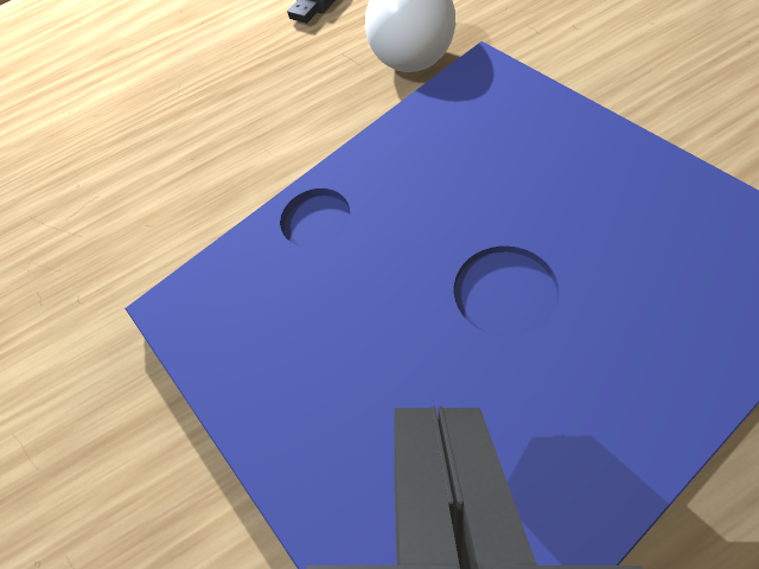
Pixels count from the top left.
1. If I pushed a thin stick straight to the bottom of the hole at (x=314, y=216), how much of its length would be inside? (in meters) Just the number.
0.005
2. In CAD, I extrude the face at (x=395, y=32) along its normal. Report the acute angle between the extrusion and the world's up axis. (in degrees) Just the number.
65
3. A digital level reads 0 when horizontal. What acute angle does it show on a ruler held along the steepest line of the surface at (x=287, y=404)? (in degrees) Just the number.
0
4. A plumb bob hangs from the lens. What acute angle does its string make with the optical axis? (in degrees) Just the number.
30
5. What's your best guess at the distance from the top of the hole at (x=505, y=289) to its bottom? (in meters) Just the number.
0.004
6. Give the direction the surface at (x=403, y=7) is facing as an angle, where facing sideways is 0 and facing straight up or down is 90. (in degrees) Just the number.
52
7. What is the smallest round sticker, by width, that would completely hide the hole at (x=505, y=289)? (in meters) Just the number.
0.033
